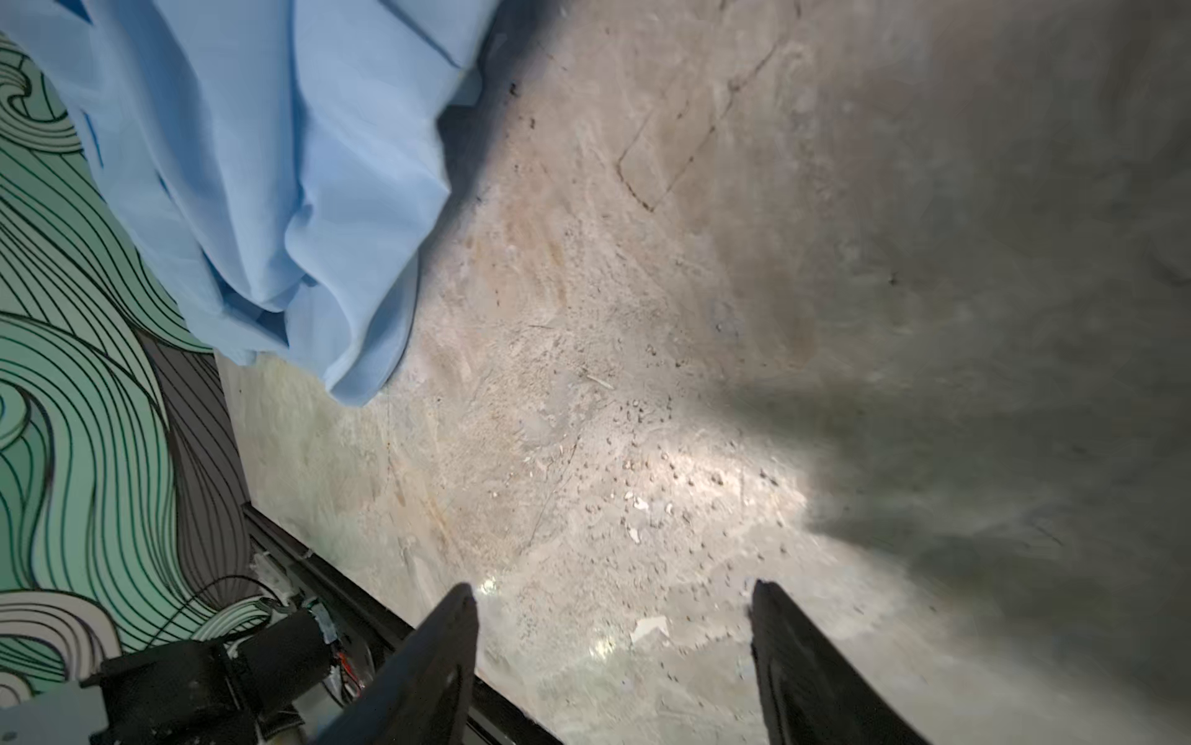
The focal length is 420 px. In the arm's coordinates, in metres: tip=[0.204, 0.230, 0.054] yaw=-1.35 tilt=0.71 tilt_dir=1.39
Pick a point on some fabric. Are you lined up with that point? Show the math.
Fabric: at (254, 115)
Spot straight below the gripper: (701, 511)
Error right in the picture: about -0.129 m
Error up in the picture: about 0.114 m
Picture right, in the arm's axes = (cos(yaw), sin(yaw)) = (cos(-1.35), sin(-1.35)) = (0.219, -0.976)
Picture up, in the arm's axes = (-sin(yaw), cos(yaw)) = (0.976, 0.219)
Move = error right * picture right + error up * picture up = -0.129 * (0.219, -0.976) + 0.114 * (0.976, 0.219) = (0.083, 0.151) m
Target = tip + move = (0.204, 0.230) + (0.083, 0.151) = (0.287, 0.381) m
Distance to move = sqrt(0.083^2 + 0.151^2) = 0.172 m
Lined up (within 0.02 m)? 0.172 >= 0.02, so no
